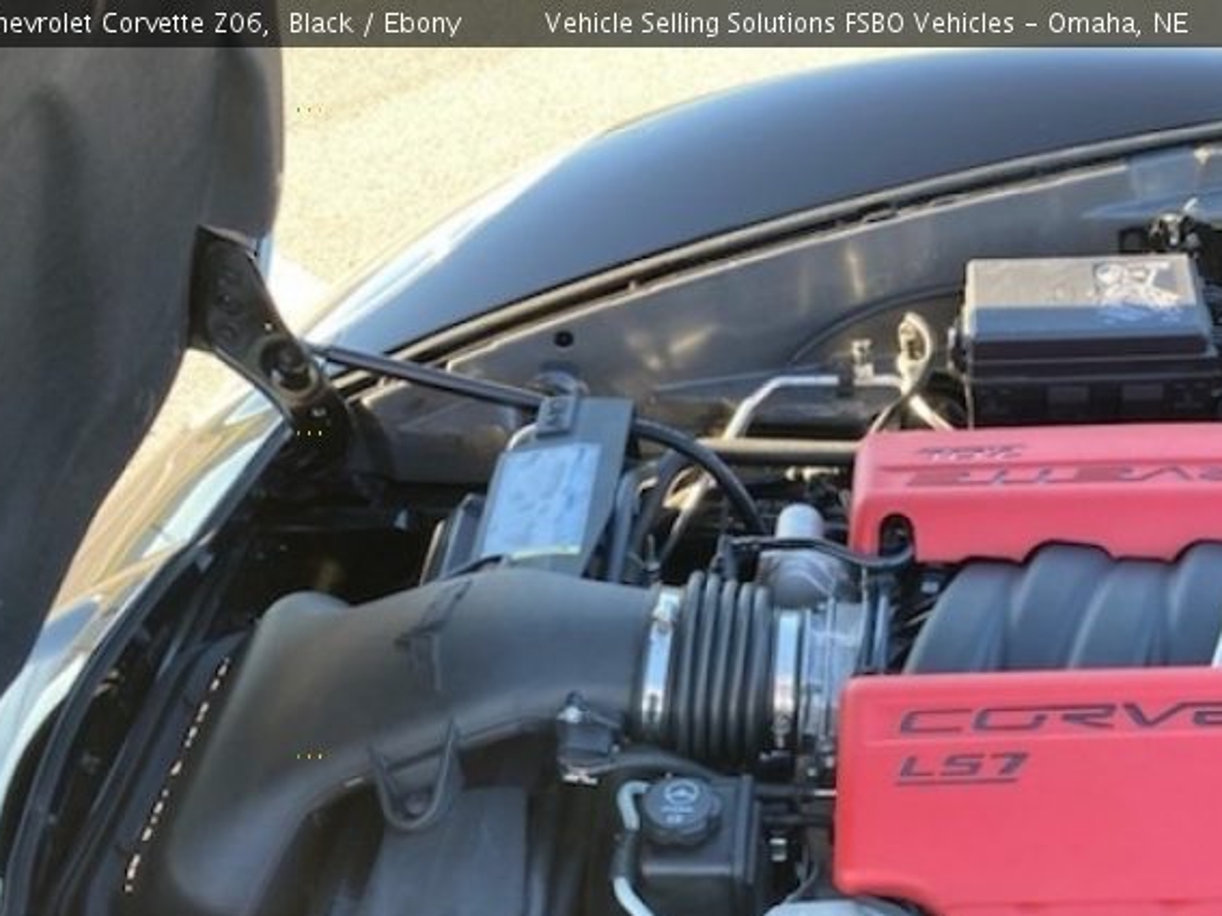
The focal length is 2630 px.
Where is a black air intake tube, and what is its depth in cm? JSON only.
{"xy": [417, 723], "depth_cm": 166.4}
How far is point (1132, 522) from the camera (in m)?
1.81
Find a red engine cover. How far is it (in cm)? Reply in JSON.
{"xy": [1216, 848], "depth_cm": 157.3}
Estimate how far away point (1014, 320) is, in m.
1.97
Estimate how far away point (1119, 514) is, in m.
1.81
